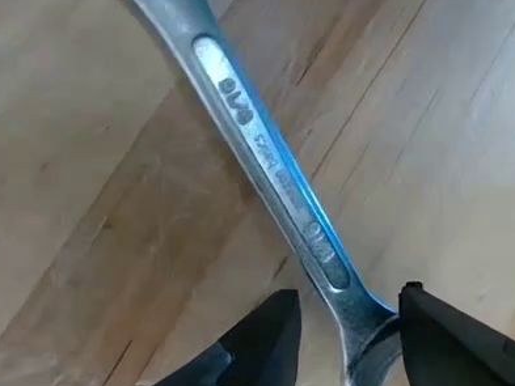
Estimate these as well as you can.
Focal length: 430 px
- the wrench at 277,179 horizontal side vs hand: left
